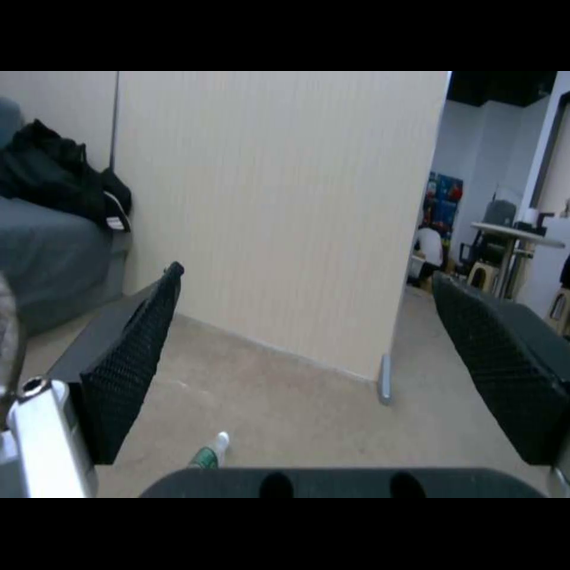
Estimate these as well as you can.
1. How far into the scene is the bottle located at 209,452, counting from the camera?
0.609 m
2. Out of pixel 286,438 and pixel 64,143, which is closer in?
Pixel 286,438
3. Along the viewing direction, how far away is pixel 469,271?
4.045 m
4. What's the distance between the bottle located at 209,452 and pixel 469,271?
4.422 m
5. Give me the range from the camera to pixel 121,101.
1.204 m
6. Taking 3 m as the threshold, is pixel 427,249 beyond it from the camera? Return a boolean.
True
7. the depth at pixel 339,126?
1.119 m
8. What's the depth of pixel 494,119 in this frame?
5.527 m
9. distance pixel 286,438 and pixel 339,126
0.868 m
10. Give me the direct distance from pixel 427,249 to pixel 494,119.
3.023 m
